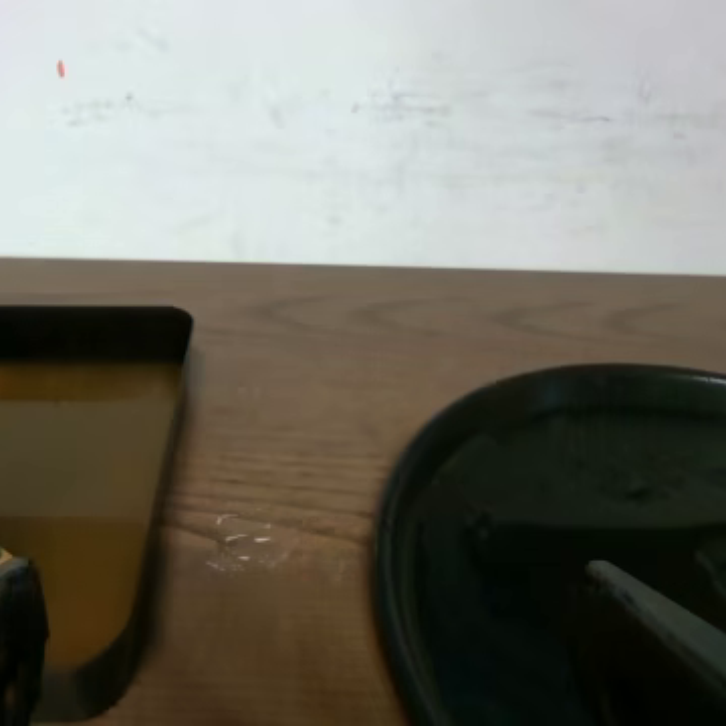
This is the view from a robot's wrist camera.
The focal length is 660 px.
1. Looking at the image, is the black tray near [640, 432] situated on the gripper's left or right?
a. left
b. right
b. right
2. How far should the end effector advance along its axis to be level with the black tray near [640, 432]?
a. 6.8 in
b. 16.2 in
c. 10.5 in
c. 10.5 in
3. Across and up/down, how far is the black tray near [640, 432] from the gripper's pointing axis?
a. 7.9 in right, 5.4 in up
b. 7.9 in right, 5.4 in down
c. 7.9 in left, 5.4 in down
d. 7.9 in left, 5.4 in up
b. 7.9 in right, 5.4 in down
